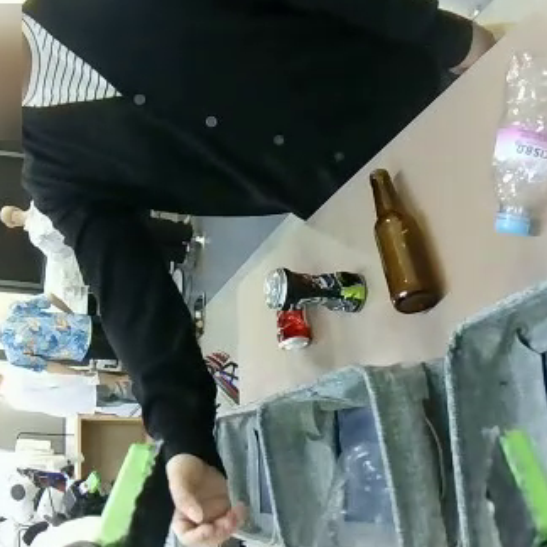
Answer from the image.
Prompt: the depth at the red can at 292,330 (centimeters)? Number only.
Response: 97

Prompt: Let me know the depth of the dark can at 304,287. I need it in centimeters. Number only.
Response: 84

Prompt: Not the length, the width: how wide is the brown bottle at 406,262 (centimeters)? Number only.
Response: 5

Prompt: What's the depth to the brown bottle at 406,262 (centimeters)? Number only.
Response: 67

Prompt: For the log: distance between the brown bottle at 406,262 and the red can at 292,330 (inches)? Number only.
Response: 13

